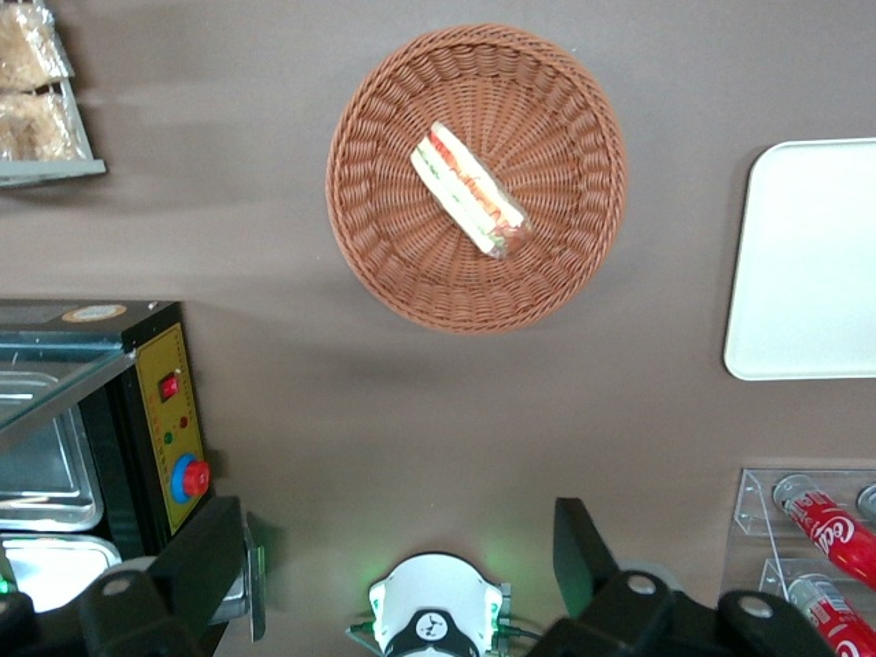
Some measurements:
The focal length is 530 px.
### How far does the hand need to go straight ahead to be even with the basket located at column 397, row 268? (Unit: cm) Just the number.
43.3

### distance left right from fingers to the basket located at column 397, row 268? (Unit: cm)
3.4 to the left

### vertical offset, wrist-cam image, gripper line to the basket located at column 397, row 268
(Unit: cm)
5.4 up

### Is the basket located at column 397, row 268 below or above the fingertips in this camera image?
above

